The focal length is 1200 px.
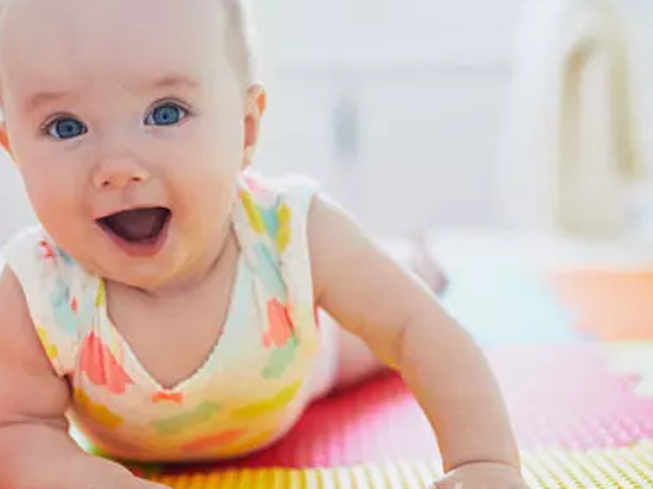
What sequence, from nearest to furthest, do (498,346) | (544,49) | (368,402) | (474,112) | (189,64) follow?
(189,64) < (368,402) < (498,346) < (544,49) < (474,112)

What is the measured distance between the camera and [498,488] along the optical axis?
0.72 meters

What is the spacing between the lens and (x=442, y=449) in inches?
30.8

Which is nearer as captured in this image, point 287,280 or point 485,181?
point 287,280

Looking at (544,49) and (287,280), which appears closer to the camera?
(287,280)

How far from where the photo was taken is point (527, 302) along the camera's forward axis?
5.10 feet

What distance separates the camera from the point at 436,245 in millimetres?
2066

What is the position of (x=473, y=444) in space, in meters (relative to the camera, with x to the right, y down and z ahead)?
(0.09, 0.13, 0.77)

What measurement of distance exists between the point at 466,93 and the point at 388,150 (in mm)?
199

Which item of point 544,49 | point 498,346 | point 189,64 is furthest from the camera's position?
point 544,49

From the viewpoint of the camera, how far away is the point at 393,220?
8.42 feet

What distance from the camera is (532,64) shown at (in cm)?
218

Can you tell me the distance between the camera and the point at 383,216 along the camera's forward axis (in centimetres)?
256

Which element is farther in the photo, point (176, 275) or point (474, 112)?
point (474, 112)

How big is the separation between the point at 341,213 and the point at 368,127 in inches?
65.3

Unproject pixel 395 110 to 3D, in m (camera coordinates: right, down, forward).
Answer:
(0.14, -0.28, 2.54)

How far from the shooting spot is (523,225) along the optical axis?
7.32 ft

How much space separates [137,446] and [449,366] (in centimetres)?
24

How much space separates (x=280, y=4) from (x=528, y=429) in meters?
1.82

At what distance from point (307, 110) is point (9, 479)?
181 cm

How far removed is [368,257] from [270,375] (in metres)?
0.11

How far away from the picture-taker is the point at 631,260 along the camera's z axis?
6.33ft

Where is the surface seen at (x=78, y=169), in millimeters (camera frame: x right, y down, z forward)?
(-153, -46, 734)
